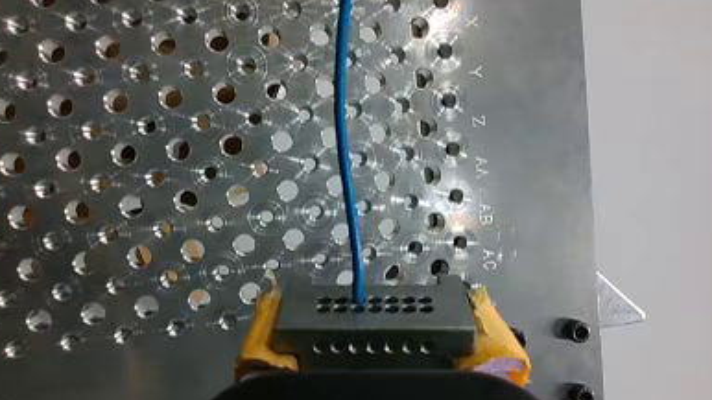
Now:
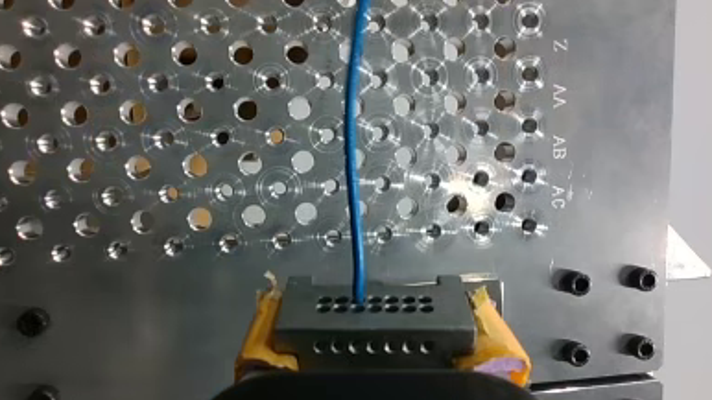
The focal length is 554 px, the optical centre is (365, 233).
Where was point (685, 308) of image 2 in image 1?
[624, 351]
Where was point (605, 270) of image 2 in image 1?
[540, 324]
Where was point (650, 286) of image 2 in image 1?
[583, 338]
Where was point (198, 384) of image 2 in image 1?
out of view
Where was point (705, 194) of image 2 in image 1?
[632, 243]
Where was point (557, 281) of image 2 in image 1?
hidden
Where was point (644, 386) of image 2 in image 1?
out of view
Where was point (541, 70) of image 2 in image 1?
[463, 145]
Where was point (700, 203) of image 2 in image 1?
[628, 252]
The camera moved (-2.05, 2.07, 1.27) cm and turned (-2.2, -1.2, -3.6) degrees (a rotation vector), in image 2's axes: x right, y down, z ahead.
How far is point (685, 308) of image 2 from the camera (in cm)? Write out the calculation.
In image 1: (624, 351)
Lens distortion: small
With the camera's turn undone = (624, 351) rotated by (2.2, 1.2, 3.6) degrees = (629, 346)
Shift in x = 629 − 685 = -56 px
Pixels from centre = 629 − 365 = 264 px
Depth = (focal length × move right − pixels from centre × move ahead) / shift = (554 × (-2.05) − 264 × 1.27) / (-56) = (-1135.7 − 335.28) / (-56) = -1470.98 / (-56) = 26.3 cm
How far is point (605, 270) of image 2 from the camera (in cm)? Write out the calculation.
In image 1: (540, 324)
Lens distortion: small
With the camera's turn undone = (540, 324) rotated by (2.2, 1.2, 3.6) degrees = (546, 314)
Shift in x = 546 − 605 = -59 px
Pixels from centre = 546 − 365 = 181 px
Depth = (focal length × move right − pixels from centre × move ahead) / shift = (554 × (-2.05) − 181 × 1.27) / (-59) = (-1135.7 − 229.87) / (-59) = -1365.57 / (-59) = 23.1 cm
